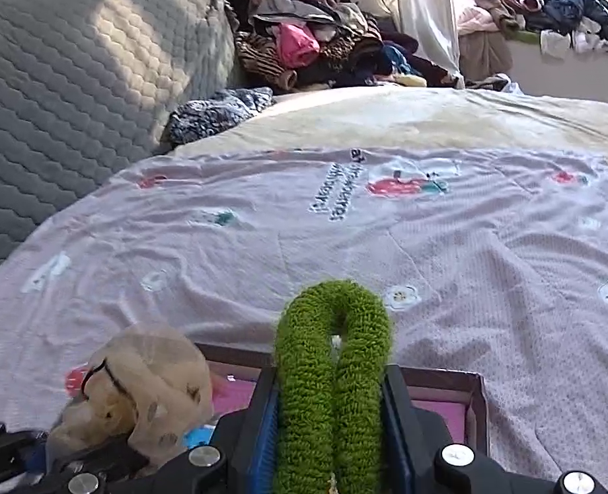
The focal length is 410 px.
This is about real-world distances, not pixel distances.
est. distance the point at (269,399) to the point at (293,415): 0.7 cm
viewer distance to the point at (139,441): 15.1 cm
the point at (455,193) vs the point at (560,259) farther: the point at (455,193)
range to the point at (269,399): 9.7 cm
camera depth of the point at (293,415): 9.7 cm
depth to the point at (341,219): 50.5 cm
